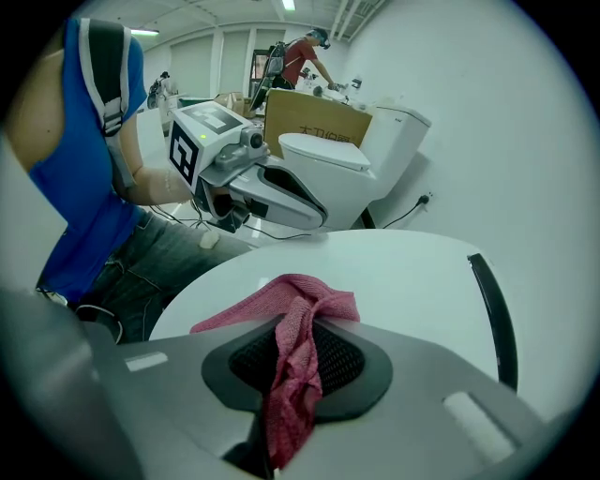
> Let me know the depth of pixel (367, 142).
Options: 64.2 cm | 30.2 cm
64.2 cm
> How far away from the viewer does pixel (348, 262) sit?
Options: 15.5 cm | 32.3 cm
15.5 cm
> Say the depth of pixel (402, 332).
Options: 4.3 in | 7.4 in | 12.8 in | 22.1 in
4.3 in
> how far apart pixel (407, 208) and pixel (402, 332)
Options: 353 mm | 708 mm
708 mm
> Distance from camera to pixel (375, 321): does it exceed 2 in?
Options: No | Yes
Yes
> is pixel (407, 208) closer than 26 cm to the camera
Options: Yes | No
No
